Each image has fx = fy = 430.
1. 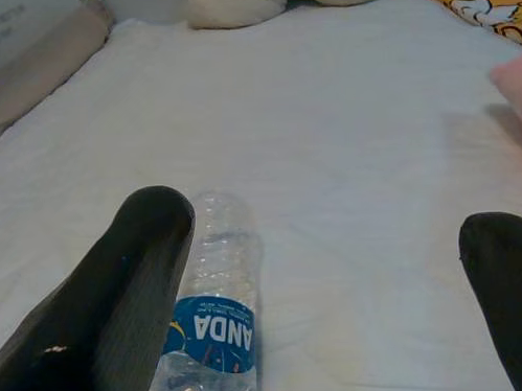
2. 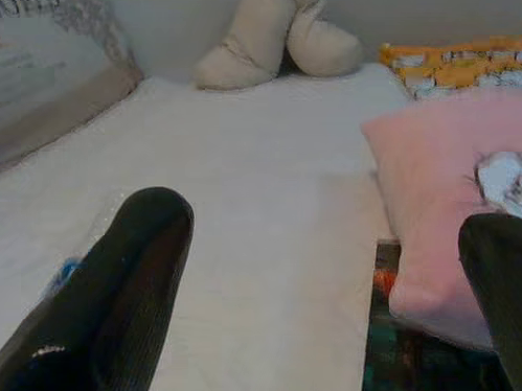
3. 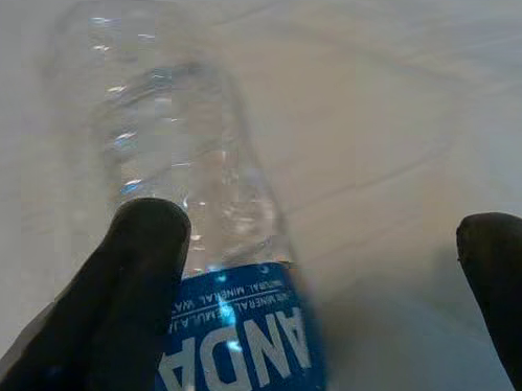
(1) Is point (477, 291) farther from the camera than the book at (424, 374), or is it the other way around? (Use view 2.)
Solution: the book at (424, 374)
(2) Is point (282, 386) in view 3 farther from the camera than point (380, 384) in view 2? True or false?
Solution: false
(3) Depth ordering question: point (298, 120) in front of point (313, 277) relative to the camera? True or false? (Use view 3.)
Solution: false
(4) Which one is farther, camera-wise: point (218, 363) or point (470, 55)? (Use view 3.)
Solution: point (470, 55)
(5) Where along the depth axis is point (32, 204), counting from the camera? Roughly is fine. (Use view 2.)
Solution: 699 mm
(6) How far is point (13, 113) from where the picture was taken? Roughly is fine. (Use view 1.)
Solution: 732 mm
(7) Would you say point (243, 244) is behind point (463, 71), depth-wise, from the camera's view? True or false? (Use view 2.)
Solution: false
